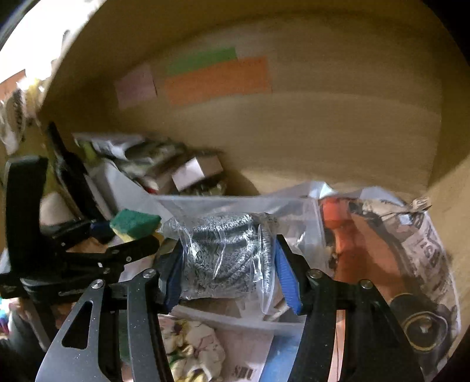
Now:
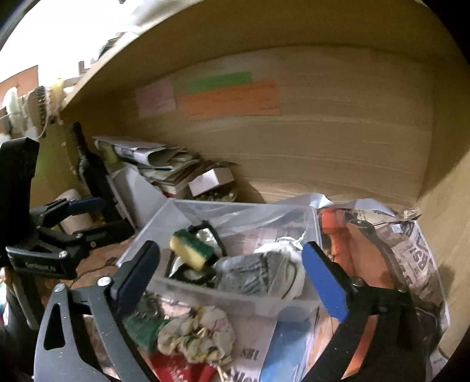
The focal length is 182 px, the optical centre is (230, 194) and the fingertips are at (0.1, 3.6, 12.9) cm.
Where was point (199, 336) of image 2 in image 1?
[185, 353]
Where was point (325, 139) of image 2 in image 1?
[324, 119]
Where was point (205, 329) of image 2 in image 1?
[191, 347]
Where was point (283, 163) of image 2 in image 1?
[278, 148]
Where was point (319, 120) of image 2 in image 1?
[316, 97]
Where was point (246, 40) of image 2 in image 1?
[226, 8]
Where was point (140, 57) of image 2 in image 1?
[106, 39]
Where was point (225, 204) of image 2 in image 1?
[211, 199]
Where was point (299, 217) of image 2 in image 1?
[298, 209]
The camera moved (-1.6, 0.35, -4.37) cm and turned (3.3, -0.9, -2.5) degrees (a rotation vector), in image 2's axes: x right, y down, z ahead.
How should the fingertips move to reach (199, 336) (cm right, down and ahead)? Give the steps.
In image 1: (185, 353)
Lens distortion: too large to triangulate
Estimated depth ~ 15.9 cm
Right of the camera ~ -3.5 cm
Down from the camera ~ 16.2 cm
From the fingertips = (right, down, depth) - fingertips = (-3.5, 16.2, 15.9) - (0.1, 3.6, 12.9) = (-3.6, 12.6, 3.0) cm
Is that point where the fingertips would close? no
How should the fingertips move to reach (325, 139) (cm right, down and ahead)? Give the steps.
In image 1: (324, 119)
Lens distortion: too large to triangulate
Estimated depth ~ 28.4 cm
Right of the camera ~ 17.1 cm
Down from the camera ~ -10.0 cm
From the fingertips = (right, down, depth) - fingertips = (17.1, -10.0, 28.4) - (0.1, 3.6, 12.9) = (17.0, -13.6, 15.5) cm
Is that point where the fingertips would close? no
